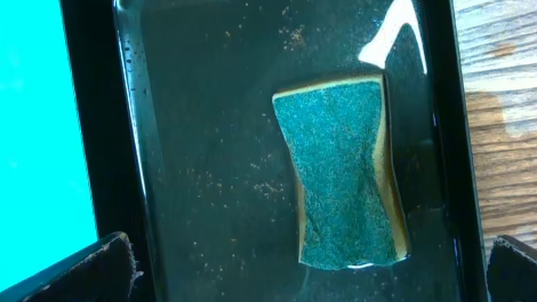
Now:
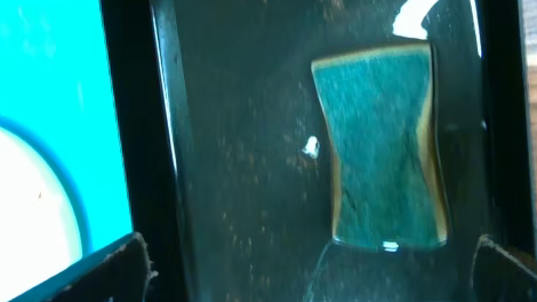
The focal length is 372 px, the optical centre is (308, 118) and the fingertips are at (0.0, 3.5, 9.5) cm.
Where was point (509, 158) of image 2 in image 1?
[457, 178]
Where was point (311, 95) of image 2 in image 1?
[274, 124]
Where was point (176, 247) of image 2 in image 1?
[148, 276]
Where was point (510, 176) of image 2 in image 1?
[459, 195]
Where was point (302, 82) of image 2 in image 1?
[265, 112]
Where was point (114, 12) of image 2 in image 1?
[81, 50]
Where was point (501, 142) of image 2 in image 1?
[450, 163]
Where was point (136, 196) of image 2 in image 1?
[104, 220]
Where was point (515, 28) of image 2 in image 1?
[453, 59]
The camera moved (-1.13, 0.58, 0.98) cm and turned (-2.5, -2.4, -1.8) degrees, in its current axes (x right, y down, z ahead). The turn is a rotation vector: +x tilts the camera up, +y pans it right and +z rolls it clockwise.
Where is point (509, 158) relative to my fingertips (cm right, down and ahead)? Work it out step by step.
Match in image 1: (457, 178)
Lens distortion: small
With the camera's turn undone = (457, 178) rotated by (2.5, 2.4, 1.8) degrees = (473, 167)
Disparity in x = 473 - 509 = -36 px
Pixels from centre = 473 - 308 = 165 px
Depth = (focal length * move right - pixels from centre * move ahead) / disparity = (372 * (-1.13) - 165 * 0.98) / (-36) = (-420.36 - 161.7) / (-36) = -582.06 / (-36) = 16.2 cm
Right of the camera = (x - centre x) * depth / focal length = (509 - 308) * 16.2 / 372 = 8.8 cm
Down from the camera = (y - centre y) * depth / focal length = (158 - 118) * 16.2 / 372 = 1.7 cm
From the fingertips = (right, down, depth) - fingertips = (8.8, 1.7, 16.2) - (0.0, 3.5, 9.5) = (8.8, -1.8, 6.7) cm
If I closed now, would that point be between the fingertips? no
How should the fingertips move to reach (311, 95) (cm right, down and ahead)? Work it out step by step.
Match in image 1: (274, 124)
Lens distortion: small
With the camera's turn undone = (274, 124) rotated by (2.5, 2.4, 1.8) degrees = (290, 107)
Disparity in x = 290 - 311 = -21 px
Pixels from centre = 290 - 308 = -18 px
Depth = (focal length * move right - pixels from centre * move ahead) / disparity = (372 * (-1.13) - (-18) * 0.98) / (-21) = (-420.36 - (-17.64)) / (-21) = -402.72 / (-21) = 19.2 cm
Right of the camera = (x - centre x) * depth / focal length = (311 - 308) * 19.2 / 372 = 0.2 cm
Down from the camera = (y - centre y) * depth / focal length = (95 - 118) * 19.2 / 372 = -1.2 cm
From the fingertips = (right, down, depth) - fingertips = (0.2, -1.2, 19.2) - (0.0, 3.5, 9.5) = (0.2, -4.7, 9.7) cm
If I closed now, would that point be between the fingertips? no
